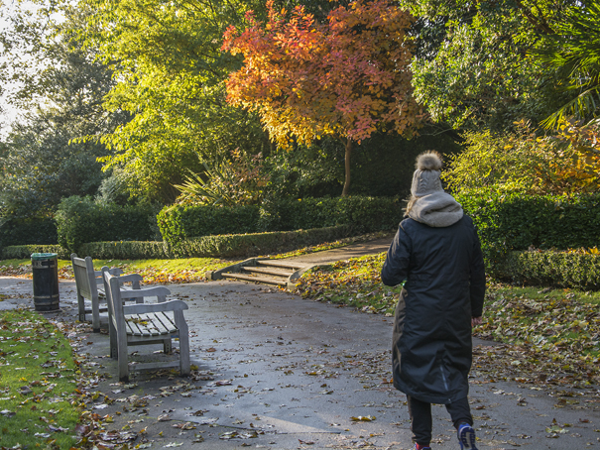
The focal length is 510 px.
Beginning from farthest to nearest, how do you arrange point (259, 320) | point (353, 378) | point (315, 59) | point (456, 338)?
point (315, 59)
point (259, 320)
point (353, 378)
point (456, 338)

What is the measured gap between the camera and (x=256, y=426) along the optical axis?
155 inches

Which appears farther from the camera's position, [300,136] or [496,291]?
[300,136]

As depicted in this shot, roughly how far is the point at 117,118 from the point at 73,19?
7908mm

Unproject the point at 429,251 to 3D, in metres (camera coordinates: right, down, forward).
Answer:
(0.81, 0.16, 3.17)

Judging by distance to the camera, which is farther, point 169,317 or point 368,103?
point 368,103

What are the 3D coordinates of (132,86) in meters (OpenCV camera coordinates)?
(-7.15, -5.90, 21.78)

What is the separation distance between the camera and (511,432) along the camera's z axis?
371 centimetres

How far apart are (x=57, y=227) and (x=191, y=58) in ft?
35.9

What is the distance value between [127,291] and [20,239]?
23572 millimetres

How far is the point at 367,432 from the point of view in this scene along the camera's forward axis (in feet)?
12.4

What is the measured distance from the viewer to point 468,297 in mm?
3230

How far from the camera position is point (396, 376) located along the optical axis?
10.6 feet

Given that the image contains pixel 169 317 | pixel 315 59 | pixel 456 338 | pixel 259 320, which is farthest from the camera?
pixel 315 59

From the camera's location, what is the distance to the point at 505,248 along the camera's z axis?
891cm

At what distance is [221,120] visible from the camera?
19750 mm

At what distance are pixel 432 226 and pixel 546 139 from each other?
7.66m

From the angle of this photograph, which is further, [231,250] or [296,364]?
[231,250]

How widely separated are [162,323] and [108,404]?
1.30m

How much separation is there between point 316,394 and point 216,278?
9.60 metres

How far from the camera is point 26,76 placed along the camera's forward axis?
25.8 meters

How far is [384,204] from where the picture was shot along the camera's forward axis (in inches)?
735

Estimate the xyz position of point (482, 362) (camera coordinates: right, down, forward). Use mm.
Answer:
(2029, 1527, 5676)
